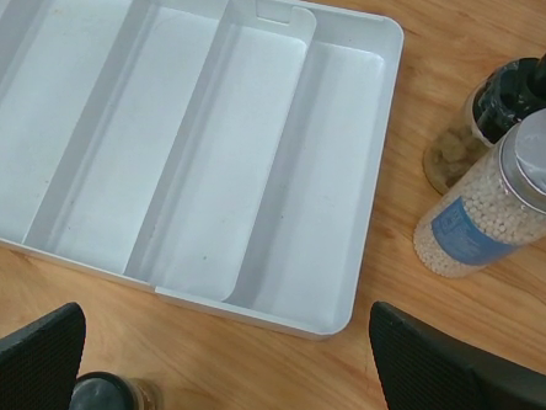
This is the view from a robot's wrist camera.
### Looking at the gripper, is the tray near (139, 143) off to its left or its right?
For the tray near (139, 143), it's left.

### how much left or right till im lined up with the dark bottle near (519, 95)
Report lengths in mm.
Roughly 177mm right for the dark bottle near (519, 95).

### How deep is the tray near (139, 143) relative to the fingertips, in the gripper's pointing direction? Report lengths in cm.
Roughly 25.2cm.

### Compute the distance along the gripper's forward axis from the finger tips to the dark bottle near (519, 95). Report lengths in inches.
Still 7.0in.

